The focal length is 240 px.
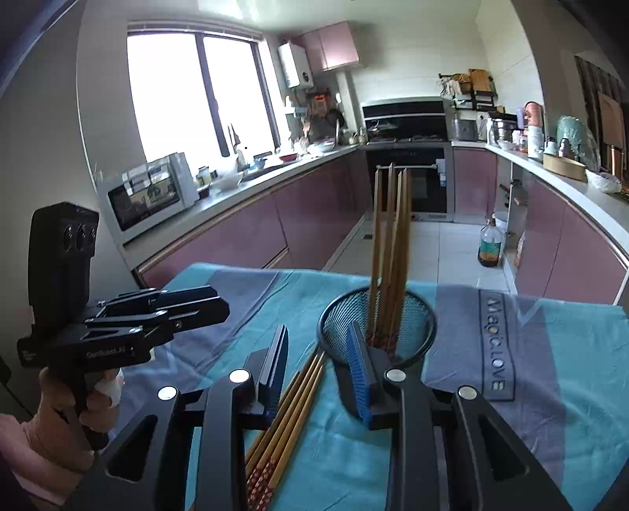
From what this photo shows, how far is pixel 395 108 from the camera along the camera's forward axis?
1.946 metres

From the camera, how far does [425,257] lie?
1.633 m

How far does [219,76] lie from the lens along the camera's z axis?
132.7 cm

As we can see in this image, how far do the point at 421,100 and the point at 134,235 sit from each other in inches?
100.85

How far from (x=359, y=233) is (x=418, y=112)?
141.5cm

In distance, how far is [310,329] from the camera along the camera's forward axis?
0.292m

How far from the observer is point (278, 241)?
1139 millimetres

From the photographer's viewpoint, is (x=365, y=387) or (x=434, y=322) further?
(x=434, y=322)

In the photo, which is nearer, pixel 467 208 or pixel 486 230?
pixel 486 230

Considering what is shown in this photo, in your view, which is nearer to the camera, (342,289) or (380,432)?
(380,432)

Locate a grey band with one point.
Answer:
[497, 342]

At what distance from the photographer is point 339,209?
1836mm

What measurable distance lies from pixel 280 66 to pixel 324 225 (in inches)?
69.11

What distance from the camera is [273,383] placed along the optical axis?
7.0 cm

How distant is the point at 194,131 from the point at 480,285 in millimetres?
2126

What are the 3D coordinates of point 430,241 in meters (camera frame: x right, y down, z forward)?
(0.929, -0.248, 1.808)

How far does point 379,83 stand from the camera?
192.9 cm

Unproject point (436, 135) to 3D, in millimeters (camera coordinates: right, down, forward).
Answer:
(1176, -1337, 1866)
